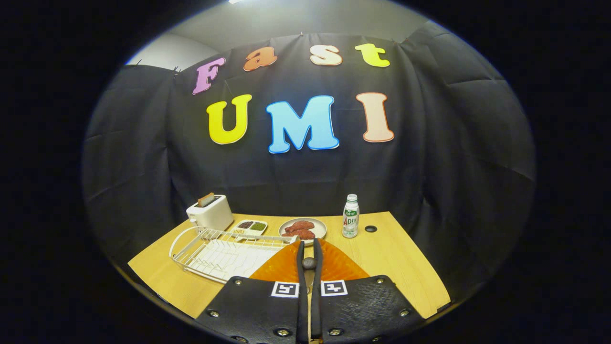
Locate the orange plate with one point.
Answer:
[341, 265]

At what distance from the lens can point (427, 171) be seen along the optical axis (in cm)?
68.8

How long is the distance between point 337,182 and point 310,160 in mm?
180

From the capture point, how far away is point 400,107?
0.635 m

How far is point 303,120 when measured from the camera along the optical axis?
0.703 m

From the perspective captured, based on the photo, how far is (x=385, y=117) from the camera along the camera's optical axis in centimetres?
65.9

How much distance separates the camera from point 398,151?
691 millimetres

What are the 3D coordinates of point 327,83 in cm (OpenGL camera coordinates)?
(8.5, 54.9, -64.9)

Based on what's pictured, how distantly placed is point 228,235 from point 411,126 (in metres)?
1.077

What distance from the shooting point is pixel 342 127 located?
0.693 m

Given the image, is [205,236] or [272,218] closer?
[205,236]

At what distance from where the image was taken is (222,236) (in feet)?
1.894

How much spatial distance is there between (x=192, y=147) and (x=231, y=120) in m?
0.344

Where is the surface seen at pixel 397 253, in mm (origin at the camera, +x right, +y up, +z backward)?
(298, -296, -413)

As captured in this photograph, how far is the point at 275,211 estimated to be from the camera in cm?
82.7

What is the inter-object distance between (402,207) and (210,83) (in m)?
1.469

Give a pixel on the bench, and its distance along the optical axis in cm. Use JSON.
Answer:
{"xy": [405, 267], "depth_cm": 33.3}

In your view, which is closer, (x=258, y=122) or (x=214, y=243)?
(x=214, y=243)

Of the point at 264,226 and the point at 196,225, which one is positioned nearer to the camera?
the point at 196,225
